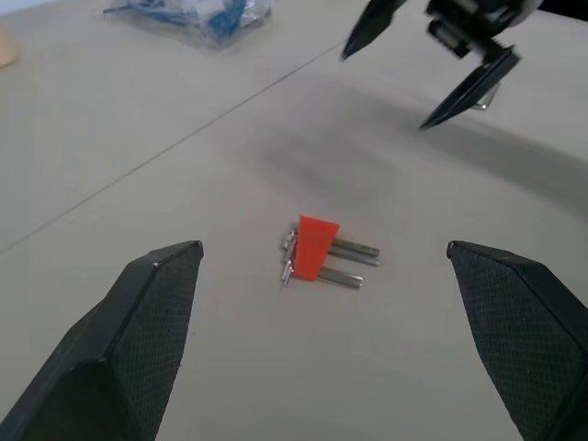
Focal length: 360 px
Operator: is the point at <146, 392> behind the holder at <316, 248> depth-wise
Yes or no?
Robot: no
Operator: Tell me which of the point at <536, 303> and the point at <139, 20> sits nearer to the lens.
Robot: the point at <536, 303>
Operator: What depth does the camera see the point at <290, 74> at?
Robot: 438 mm
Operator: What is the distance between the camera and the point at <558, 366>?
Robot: 61 mm
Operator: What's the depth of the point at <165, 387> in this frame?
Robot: 74 mm
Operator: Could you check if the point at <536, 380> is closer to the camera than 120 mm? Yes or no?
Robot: yes
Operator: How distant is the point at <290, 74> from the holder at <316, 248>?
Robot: 269 mm
